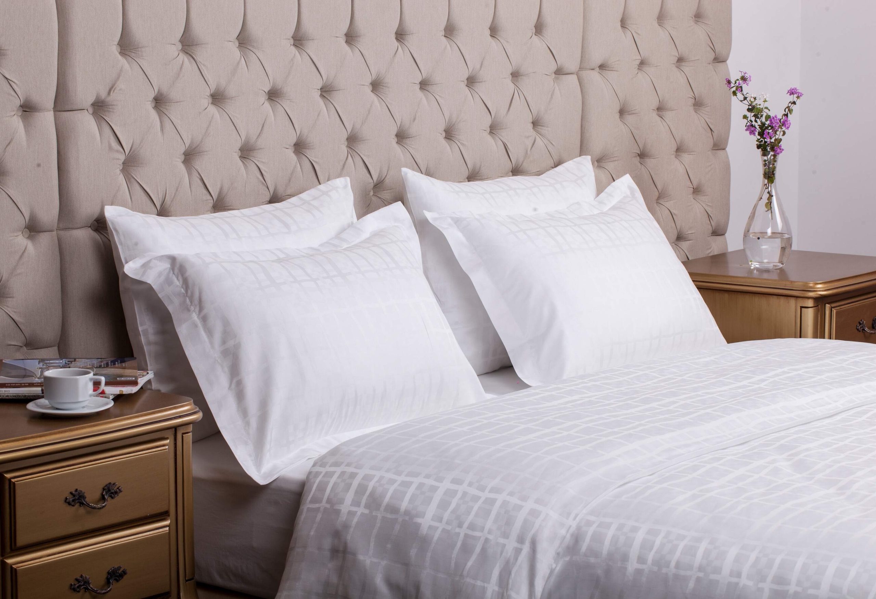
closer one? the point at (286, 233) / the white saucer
white saucer
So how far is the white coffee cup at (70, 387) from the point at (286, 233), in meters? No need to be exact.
0.8
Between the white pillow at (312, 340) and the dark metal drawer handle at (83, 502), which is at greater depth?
white pillow
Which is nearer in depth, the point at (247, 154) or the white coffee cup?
white coffee cup
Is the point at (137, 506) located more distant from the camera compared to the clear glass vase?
Nope.
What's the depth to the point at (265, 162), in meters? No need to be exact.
3.3
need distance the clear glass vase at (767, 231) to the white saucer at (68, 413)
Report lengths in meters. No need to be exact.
2.3
